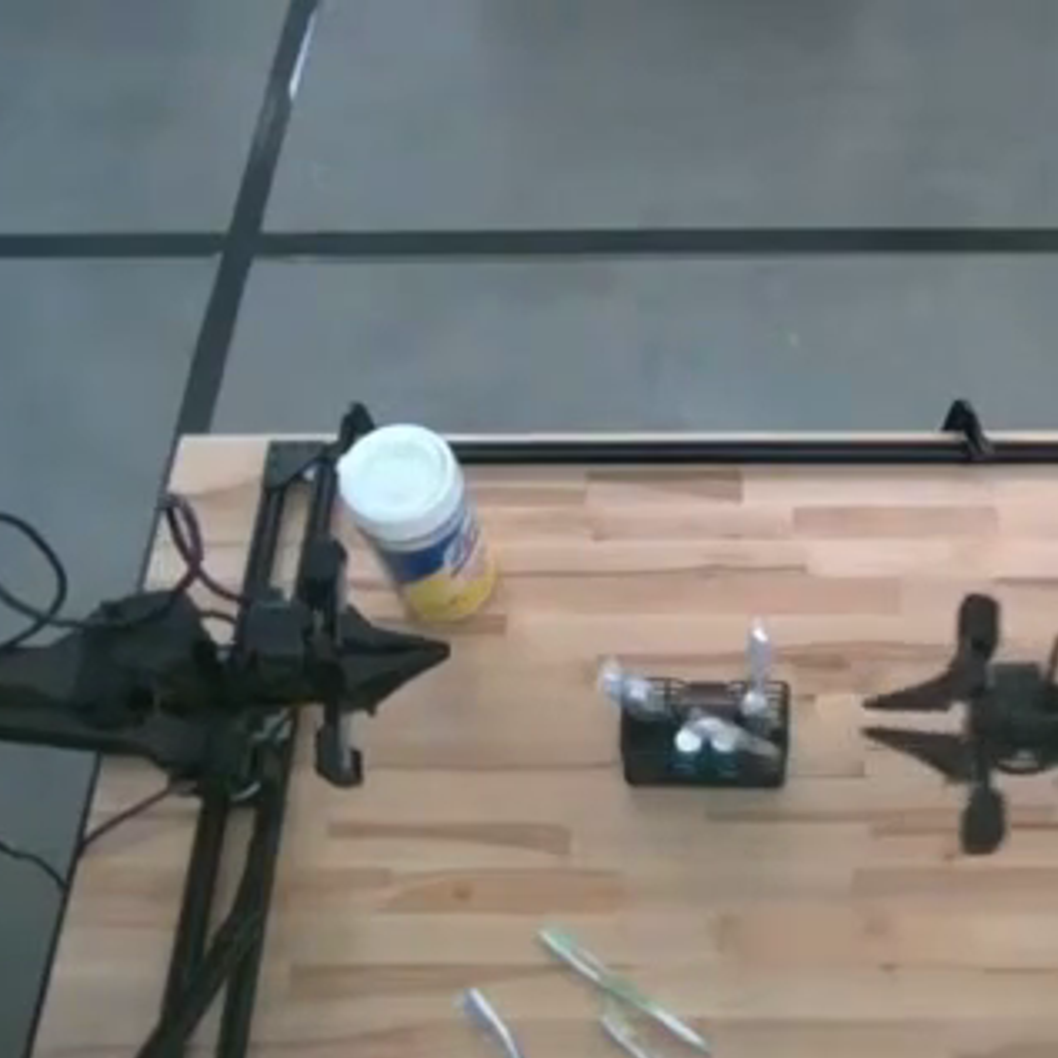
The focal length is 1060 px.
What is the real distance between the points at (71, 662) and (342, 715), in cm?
20.2
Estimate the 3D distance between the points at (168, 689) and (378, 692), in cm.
14.7
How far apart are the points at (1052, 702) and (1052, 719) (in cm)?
1.2
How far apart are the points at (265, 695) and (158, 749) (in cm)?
18.2
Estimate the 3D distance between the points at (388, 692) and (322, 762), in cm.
8.6
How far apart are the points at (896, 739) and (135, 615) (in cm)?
53.8
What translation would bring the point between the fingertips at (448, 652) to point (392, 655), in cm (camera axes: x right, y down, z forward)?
-4.5, 0.3, 0.5
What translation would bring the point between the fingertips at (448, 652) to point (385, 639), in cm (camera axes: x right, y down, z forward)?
-4.5, -1.1, -1.3
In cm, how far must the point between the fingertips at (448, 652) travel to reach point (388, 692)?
5.6
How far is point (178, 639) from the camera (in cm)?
70.5
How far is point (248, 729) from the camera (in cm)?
94.3
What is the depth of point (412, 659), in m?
0.805
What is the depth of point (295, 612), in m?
0.740
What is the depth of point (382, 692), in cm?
81.8
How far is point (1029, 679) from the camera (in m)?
0.721
